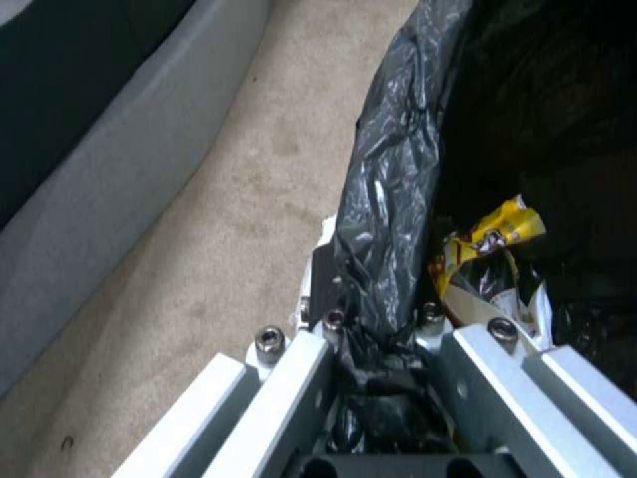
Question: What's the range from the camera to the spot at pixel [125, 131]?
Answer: roughly 51.6 cm

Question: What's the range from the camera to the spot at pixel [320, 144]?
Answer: roughly 67.7 cm

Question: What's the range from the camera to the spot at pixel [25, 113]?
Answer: roughly 37.8 cm

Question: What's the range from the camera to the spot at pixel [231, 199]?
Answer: roughly 63.4 cm

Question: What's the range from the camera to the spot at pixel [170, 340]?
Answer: roughly 51.3 cm

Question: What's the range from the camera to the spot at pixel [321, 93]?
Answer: roughly 76.8 cm

